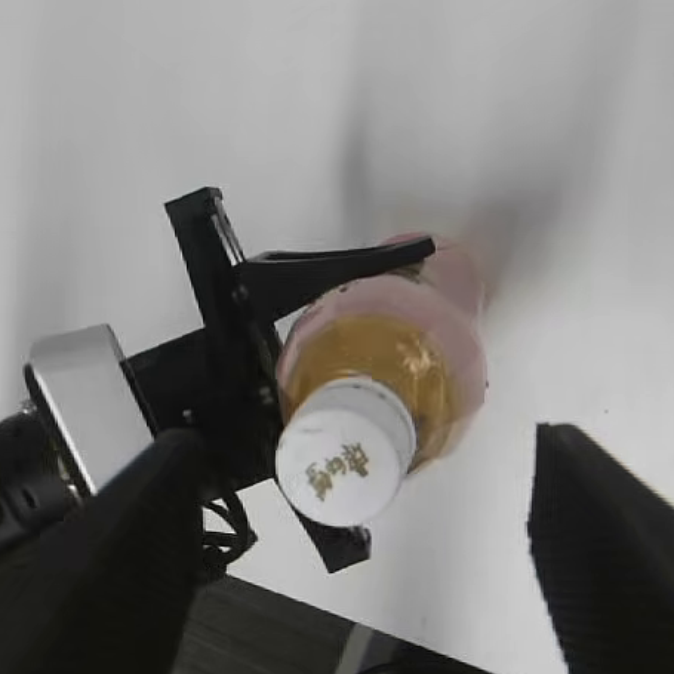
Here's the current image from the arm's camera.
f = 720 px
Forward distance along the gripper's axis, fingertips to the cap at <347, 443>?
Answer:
~1.6 inches.
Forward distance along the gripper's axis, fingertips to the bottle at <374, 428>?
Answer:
~1.6 inches.
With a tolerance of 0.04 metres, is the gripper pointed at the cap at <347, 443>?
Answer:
Yes.
